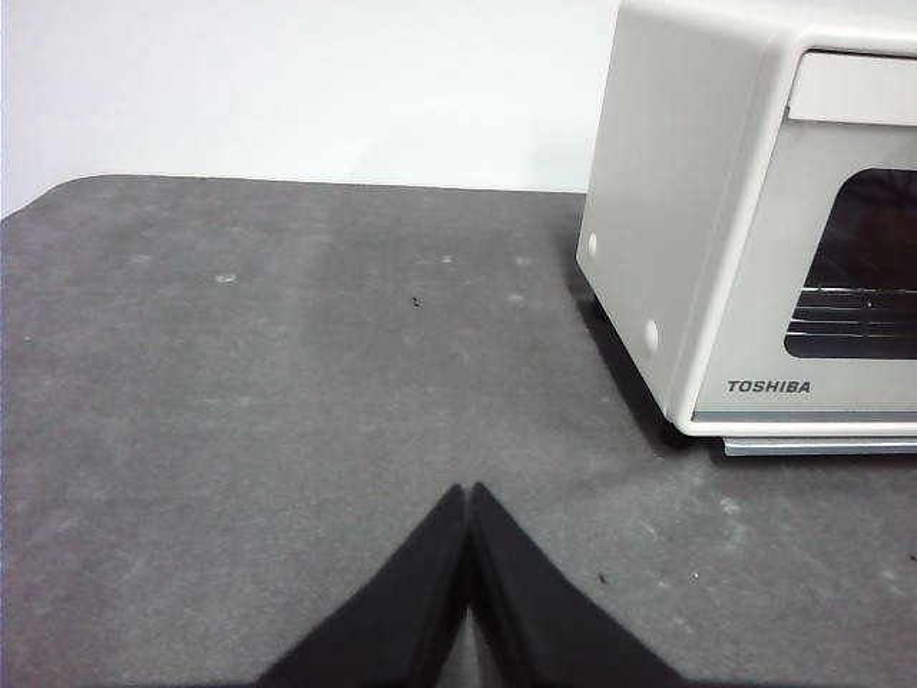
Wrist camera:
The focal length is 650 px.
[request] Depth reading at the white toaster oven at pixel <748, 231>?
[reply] The white toaster oven at pixel <748, 231> sits about 26.6 centimetres away.
